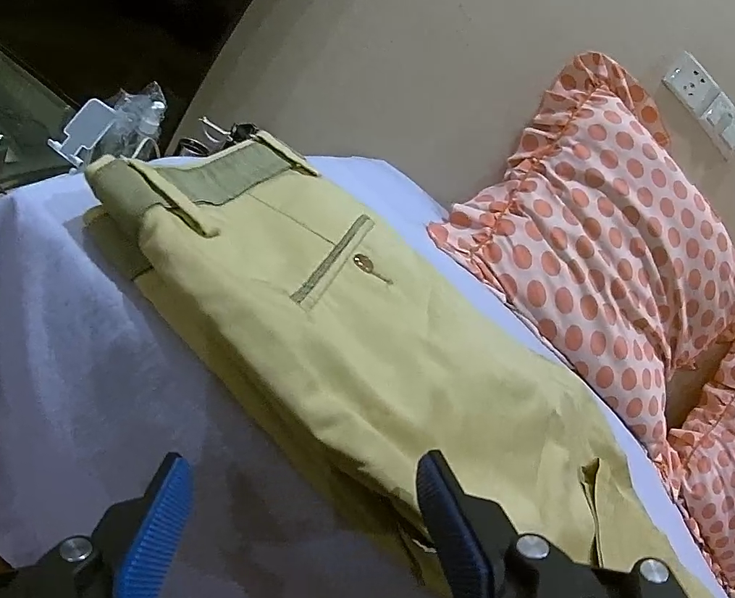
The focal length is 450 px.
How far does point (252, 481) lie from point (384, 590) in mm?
63

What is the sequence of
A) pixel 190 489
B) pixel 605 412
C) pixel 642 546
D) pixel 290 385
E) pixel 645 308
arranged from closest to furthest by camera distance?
pixel 190 489 → pixel 290 385 → pixel 642 546 → pixel 605 412 → pixel 645 308

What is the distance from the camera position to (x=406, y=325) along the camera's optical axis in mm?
205

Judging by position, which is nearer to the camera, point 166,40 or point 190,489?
point 190,489

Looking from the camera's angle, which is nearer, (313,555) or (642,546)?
(313,555)

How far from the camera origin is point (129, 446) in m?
0.143

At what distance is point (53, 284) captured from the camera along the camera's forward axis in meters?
0.140

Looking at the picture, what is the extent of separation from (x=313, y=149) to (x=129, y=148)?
0.999ft

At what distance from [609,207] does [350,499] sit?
557 mm

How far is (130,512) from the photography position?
3.00 inches

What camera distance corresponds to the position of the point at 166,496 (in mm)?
88

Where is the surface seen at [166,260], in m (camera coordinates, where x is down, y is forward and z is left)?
(-0.014, 0.134, 0.065)

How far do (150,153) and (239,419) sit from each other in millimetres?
609

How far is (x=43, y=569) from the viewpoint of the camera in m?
0.052

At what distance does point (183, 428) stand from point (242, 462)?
24 millimetres

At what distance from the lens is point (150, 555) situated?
0.233 feet

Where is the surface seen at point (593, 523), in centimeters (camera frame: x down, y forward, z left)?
(14.3, 24.4, -15.8)

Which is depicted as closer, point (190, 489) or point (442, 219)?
point (190, 489)

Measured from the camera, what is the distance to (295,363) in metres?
0.135

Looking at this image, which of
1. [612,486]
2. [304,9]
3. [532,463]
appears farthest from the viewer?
[304,9]

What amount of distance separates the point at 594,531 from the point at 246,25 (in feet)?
2.874

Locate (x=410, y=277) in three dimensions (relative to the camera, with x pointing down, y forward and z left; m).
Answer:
(-0.012, 0.249, -0.024)

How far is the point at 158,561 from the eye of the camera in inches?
2.94
